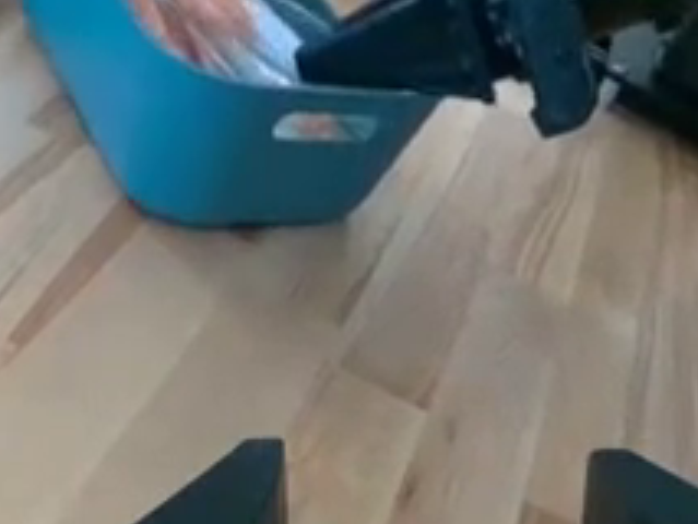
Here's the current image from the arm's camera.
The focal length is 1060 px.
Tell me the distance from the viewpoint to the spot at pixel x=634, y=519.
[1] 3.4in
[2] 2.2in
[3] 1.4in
[1] 3.4in
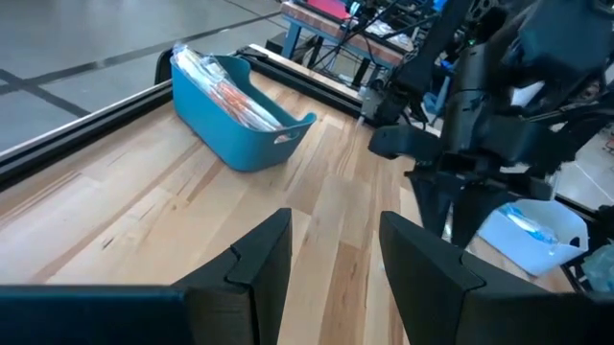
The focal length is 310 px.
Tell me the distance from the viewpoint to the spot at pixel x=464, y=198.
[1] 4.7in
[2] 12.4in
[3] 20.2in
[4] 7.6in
[2] 12.4in
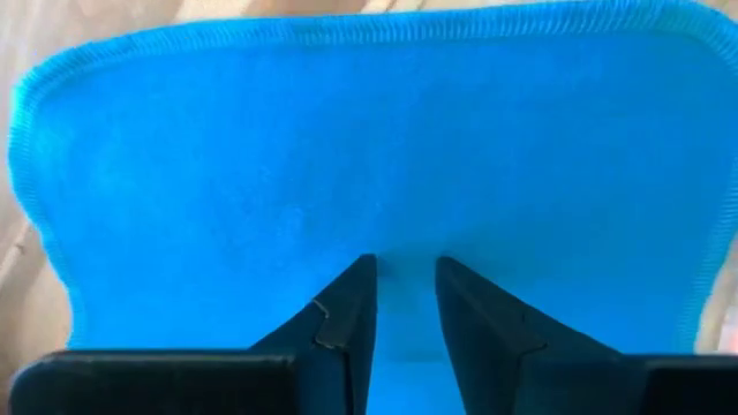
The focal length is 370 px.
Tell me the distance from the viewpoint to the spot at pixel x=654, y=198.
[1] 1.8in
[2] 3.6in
[2] 3.6in
